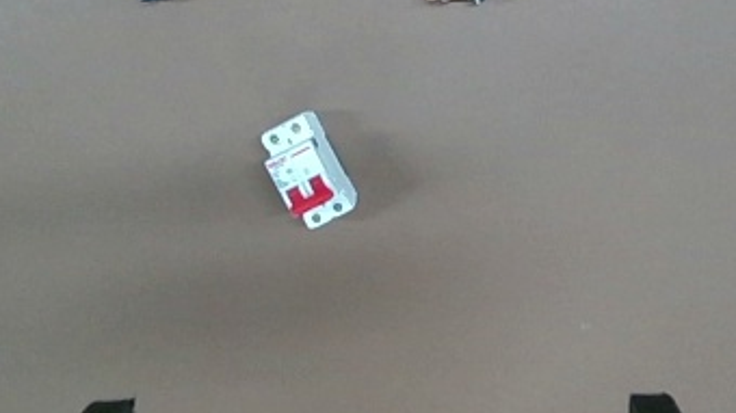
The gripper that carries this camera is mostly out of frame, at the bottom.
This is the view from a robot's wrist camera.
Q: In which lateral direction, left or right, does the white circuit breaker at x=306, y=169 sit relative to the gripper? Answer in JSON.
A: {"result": "left"}
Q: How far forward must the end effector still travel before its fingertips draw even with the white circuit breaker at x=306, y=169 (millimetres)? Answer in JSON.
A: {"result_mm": 412}
